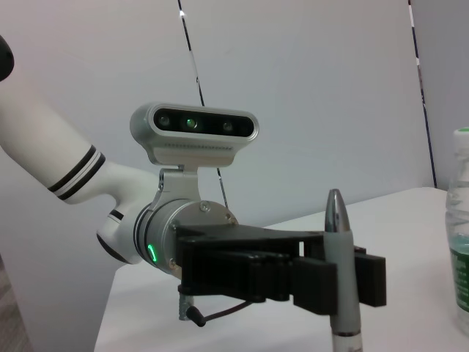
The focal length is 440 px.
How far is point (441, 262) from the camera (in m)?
0.52
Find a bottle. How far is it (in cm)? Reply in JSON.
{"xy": [458, 192], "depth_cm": 35.5}
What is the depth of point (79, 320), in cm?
78.7
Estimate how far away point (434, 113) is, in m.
0.79
